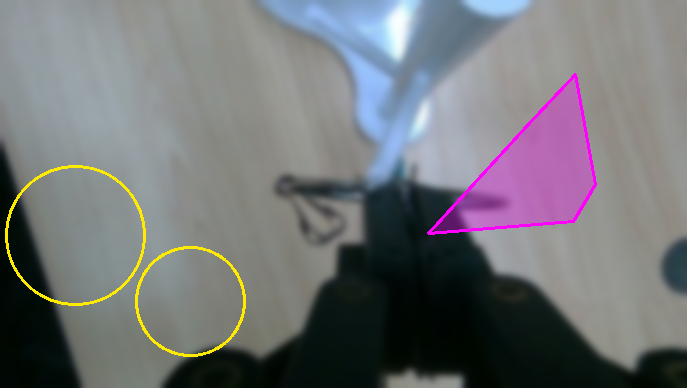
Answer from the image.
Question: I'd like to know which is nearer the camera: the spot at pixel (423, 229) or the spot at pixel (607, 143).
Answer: The spot at pixel (423, 229)

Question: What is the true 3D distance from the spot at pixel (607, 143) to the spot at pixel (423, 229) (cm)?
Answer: 32.2 centimeters

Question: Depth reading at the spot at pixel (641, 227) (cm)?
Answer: 34.5 centimeters

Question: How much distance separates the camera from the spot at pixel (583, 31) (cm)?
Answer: 33.4 centimeters

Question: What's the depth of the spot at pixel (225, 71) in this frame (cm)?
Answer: 34.3 centimeters

